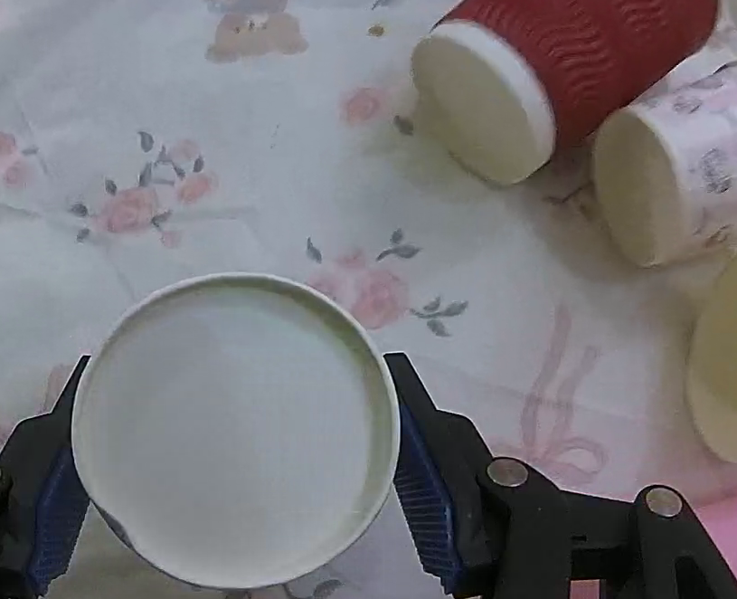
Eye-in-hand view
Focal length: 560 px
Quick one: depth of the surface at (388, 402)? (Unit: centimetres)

approximately 8.9 centimetres

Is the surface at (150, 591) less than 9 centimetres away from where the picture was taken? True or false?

false

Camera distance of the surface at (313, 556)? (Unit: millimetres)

approximately 79 millimetres

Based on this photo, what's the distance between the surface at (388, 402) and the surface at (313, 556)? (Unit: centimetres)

approximately 2.7 centimetres

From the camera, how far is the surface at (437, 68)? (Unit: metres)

approximately 0.173 metres

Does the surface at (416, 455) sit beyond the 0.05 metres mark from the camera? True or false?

true

